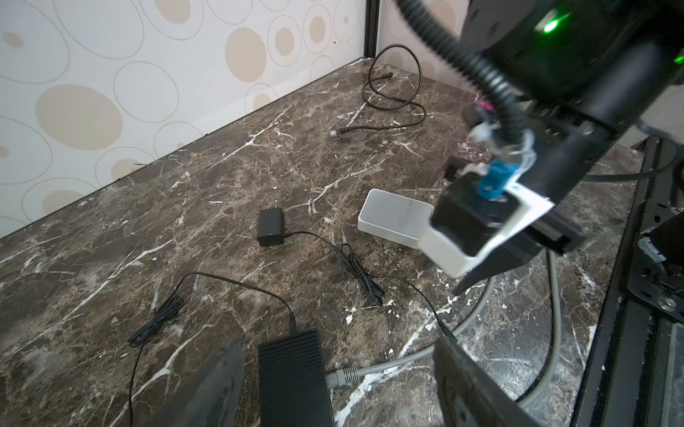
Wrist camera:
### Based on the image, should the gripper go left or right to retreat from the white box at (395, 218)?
Left.

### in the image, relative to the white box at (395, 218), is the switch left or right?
Left.

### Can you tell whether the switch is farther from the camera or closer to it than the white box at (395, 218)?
Closer.

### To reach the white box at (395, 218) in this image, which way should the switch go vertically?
Up.

